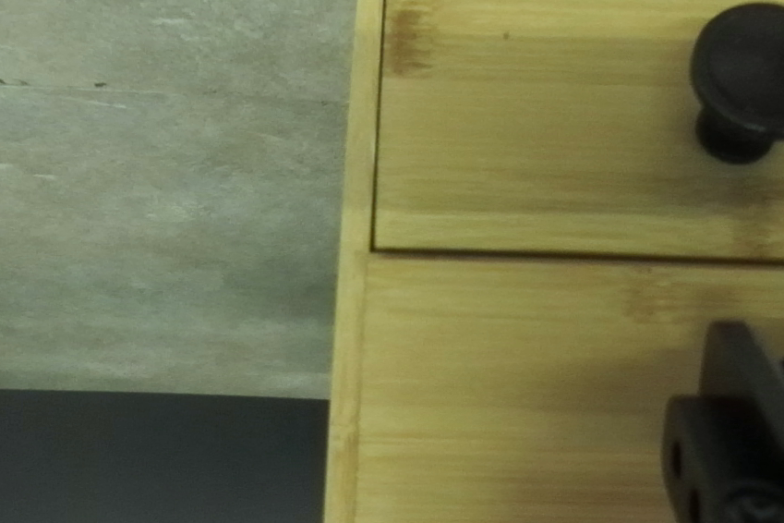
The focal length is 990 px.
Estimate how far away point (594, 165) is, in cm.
20.9
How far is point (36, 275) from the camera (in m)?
0.420
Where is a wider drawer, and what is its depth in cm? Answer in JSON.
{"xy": [544, 161], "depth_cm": 21.0}
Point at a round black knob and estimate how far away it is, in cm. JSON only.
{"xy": [765, 64], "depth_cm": 18.9}
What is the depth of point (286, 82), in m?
0.285
